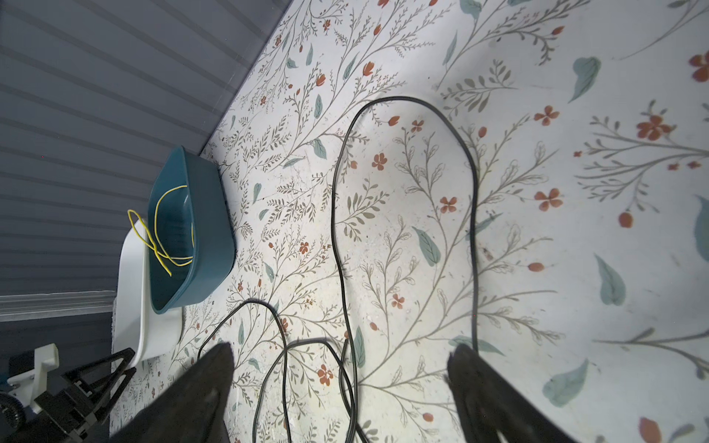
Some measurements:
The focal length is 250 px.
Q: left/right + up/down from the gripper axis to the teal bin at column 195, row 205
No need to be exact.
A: The sideways and vertical offset from the gripper's axis to the teal bin at column 195, row 205 is 0.20 m left and 0.06 m down.
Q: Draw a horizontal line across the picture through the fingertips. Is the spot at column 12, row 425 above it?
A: No.
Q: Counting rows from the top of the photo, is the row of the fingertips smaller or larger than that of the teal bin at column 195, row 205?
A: The row number is larger for the fingertips.
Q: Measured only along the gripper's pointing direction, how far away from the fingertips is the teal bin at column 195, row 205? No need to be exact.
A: The approach-axis offset between the TCP and the teal bin at column 195, row 205 is 0.26 m.
